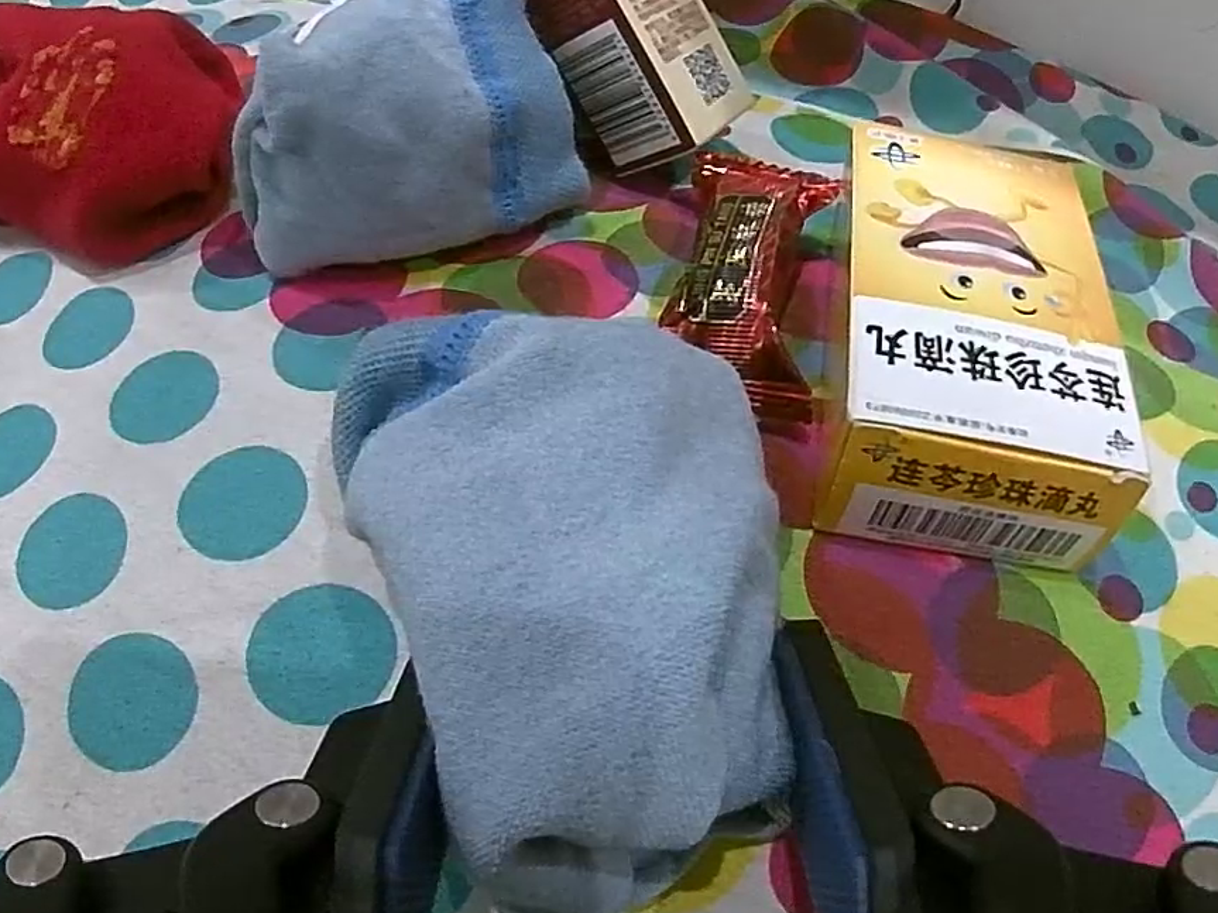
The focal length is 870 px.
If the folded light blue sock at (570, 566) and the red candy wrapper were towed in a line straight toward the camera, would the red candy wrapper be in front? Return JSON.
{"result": "no"}

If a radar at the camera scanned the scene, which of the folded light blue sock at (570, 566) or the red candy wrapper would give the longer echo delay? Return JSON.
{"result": "the red candy wrapper"}

